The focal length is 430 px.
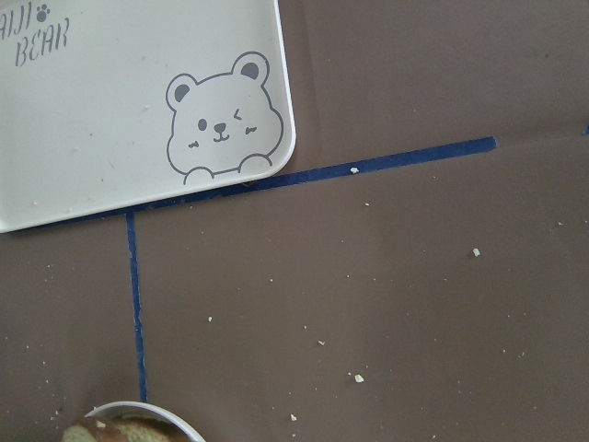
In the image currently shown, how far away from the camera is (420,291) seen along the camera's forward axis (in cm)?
31.3

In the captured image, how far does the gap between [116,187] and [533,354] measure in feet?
1.242

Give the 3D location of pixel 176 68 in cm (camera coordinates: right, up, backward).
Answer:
(-11.0, 13.9, -39.2)

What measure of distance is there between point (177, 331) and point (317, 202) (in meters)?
0.177

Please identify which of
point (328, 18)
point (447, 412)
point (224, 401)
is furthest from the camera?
point (224, 401)

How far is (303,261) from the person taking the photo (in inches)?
13.61

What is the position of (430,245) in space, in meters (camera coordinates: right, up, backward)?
(0.098, -0.019, -0.310)

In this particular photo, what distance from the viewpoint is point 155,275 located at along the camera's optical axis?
0.398m

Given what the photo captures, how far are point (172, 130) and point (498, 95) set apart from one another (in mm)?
272

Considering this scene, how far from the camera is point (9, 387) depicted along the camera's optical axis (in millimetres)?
467

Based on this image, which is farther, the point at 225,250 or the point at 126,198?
the point at 126,198

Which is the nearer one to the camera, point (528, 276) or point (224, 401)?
point (528, 276)

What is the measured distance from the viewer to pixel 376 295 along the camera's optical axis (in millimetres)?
324

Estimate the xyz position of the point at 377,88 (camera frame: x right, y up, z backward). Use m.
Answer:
(0.063, 0.100, -0.326)

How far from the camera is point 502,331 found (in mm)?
292

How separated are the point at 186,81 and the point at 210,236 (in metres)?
0.143

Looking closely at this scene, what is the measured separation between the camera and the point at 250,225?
1.192 feet

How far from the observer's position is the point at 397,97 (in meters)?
0.321

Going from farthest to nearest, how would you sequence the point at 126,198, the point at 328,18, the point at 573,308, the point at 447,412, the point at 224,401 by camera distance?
the point at 126,198
the point at 224,401
the point at 328,18
the point at 447,412
the point at 573,308

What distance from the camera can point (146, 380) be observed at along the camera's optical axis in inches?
15.71

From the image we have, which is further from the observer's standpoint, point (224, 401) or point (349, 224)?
point (224, 401)

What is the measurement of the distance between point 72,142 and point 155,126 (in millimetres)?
106

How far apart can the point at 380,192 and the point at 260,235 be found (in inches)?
4.17
